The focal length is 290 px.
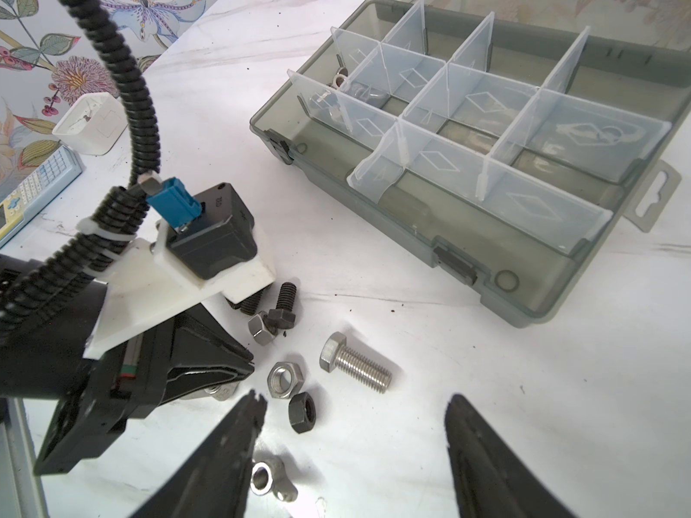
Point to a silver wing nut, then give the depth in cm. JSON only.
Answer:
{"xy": [219, 391], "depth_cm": 23.1}

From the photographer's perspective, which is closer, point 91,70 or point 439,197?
point 439,197

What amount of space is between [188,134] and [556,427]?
1.605ft

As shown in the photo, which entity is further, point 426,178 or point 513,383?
point 426,178

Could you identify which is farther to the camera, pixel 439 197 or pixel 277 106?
pixel 277 106

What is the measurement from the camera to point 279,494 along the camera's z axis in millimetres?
186

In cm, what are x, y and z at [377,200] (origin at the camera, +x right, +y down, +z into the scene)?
(2.9, -5.0, 26.1)

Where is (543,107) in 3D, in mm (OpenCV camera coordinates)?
(140, -100, 197)

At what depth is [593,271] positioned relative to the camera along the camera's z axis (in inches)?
7.66

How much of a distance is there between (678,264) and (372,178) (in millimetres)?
207

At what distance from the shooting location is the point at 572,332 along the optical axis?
7.34 inches

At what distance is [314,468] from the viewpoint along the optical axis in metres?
0.21

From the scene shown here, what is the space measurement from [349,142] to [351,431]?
0.812 feet

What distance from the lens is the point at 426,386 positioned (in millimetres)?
202

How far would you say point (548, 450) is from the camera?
17.1 centimetres

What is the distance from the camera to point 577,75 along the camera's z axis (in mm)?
226

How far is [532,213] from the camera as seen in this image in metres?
0.19

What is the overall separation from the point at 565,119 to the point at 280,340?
264 millimetres
